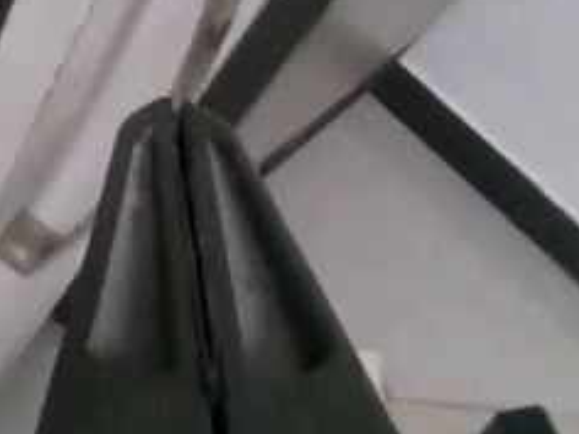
In this photo, of the spot at (528, 239) and the spot at (550, 40), the more distant one is the spot at (528, 239).
The segment joining the spot at (528, 239) and the spot at (550, 40) has a length of 0.39 meters.
From where the picture was taken, the spot at (383, 123) is about 1.50 meters away.
In camera coordinates, the spot at (396, 128) has a depth of 1.51 meters.
The image puts the spot at (381, 275) at a depth of 1.31 meters.
